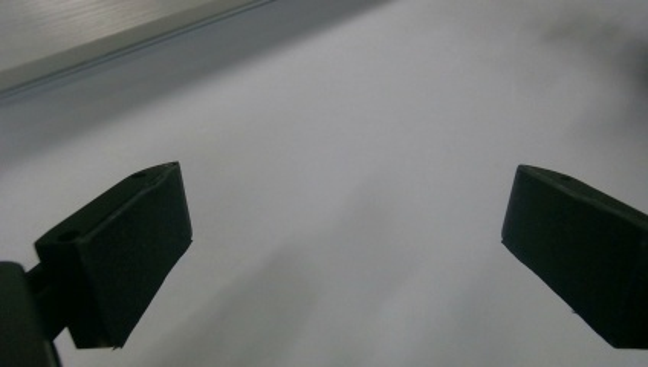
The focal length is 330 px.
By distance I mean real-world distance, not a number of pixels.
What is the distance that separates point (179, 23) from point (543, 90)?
0.830ft

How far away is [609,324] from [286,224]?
0.380ft

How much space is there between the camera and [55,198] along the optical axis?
0.144 meters

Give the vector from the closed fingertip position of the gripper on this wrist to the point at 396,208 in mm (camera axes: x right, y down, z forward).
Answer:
(27, 11, 56)

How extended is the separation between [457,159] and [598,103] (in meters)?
0.141

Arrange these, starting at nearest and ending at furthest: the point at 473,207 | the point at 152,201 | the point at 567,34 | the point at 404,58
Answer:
1. the point at 152,201
2. the point at 473,207
3. the point at 404,58
4. the point at 567,34

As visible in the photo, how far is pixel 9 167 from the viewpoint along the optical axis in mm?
148

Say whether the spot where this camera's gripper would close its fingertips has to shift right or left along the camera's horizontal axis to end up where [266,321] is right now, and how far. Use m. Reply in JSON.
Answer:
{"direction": "left", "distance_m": 0.033}

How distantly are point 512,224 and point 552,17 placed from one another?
1.014 feet

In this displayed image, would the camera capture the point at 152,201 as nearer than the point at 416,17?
Yes

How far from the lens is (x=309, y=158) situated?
0.576ft

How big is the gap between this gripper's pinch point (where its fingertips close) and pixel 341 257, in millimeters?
49

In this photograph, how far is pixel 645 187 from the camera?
20.3 centimetres

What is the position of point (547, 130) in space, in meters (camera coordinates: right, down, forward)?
(0.148, -0.035, 0.217)

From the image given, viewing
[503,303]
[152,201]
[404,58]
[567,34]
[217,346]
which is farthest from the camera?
[567,34]

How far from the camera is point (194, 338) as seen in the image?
4.87 inches

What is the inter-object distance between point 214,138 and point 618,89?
0.983 ft

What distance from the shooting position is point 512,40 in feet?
0.881

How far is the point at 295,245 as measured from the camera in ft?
0.490

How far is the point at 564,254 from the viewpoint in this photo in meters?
0.074

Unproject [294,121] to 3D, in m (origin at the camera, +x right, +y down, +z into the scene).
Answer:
(-0.017, -0.035, 0.188)

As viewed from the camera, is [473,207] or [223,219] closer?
[223,219]

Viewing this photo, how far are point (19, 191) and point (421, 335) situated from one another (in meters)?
0.183

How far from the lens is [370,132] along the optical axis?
192mm

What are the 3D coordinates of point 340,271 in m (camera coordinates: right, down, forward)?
(0.007, 0.038, 0.146)

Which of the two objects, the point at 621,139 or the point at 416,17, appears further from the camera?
the point at 416,17

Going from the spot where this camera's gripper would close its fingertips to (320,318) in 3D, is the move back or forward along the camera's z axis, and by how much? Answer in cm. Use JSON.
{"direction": "forward", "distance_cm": 2.3}
